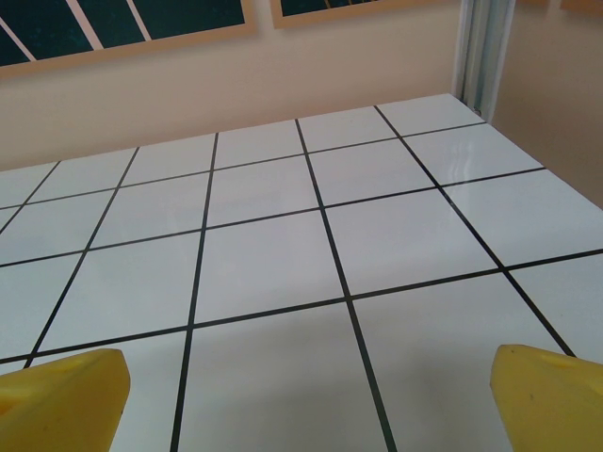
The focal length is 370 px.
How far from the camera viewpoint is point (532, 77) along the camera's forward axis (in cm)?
38.9

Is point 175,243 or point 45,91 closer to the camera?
point 175,243

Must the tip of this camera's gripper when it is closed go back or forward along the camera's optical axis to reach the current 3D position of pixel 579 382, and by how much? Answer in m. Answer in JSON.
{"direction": "back", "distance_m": 0.024}

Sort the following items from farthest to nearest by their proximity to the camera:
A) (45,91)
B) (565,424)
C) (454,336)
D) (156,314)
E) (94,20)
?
(45,91) > (94,20) > (156,314) > (454,336) > (565,424)

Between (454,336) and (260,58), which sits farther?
(260,58)

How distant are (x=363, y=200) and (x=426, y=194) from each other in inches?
2.03

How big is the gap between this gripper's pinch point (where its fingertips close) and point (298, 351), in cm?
11.9

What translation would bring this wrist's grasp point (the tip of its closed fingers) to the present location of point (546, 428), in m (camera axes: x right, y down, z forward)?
(0.047, 0.005, -0.020)

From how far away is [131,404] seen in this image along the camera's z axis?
7.69 inches

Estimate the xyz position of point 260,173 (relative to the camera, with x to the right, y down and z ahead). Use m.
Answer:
(-0.040, -0.056, 0.368)

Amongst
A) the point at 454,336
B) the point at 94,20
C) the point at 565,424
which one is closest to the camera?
the point at 565,424

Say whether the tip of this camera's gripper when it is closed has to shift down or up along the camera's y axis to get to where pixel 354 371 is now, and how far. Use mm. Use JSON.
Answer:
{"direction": "down", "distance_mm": 39}

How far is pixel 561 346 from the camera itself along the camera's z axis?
0.189 m

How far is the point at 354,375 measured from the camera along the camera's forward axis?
19.2cm

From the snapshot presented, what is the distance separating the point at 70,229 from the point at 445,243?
320 millimetres

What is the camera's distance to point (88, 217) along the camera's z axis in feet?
1.140

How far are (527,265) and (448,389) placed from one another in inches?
4.15

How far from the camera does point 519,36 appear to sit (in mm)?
399

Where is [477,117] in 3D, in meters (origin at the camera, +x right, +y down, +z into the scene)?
(0.193, -0.123, 0.404)

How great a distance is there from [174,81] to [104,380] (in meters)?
0.422

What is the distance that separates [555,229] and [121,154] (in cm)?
44.9

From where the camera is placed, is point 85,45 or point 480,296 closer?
point 480,296

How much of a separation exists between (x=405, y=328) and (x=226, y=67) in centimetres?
36.4

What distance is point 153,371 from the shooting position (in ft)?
0.685

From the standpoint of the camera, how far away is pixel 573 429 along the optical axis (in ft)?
0.218

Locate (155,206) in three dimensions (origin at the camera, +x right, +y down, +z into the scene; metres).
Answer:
(-0.135, -0.022, 0.346)

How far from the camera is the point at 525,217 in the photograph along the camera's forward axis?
26.8cm
